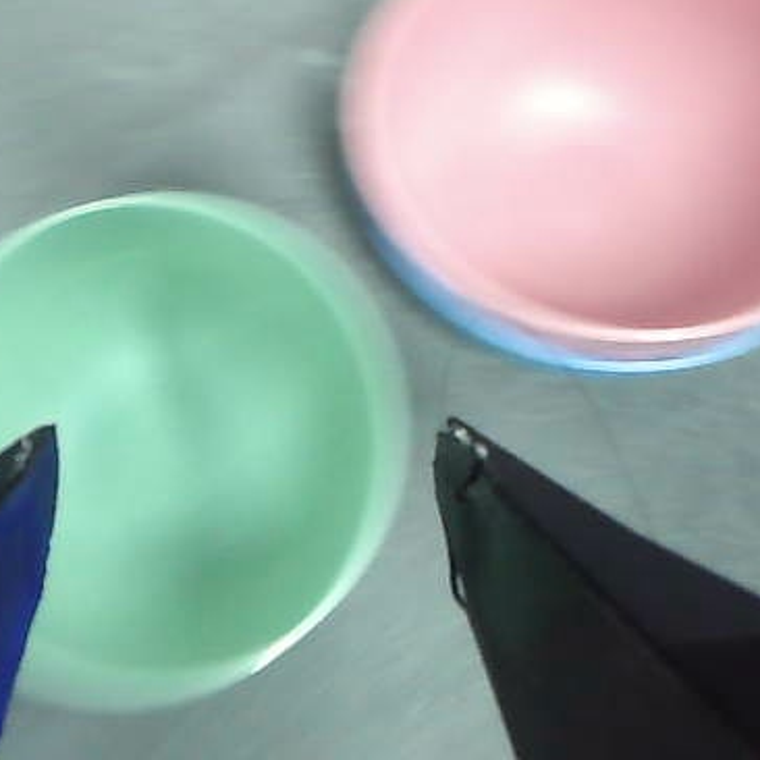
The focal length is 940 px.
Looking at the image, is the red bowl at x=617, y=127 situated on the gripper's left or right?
Right.

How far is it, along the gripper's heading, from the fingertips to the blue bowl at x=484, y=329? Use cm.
18.2 centimeters.

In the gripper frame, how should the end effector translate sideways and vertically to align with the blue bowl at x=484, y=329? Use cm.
Right by 7.7 centimeters, down by 6.0 centimeters.

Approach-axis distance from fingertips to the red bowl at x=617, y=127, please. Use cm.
25.3 centimeters.

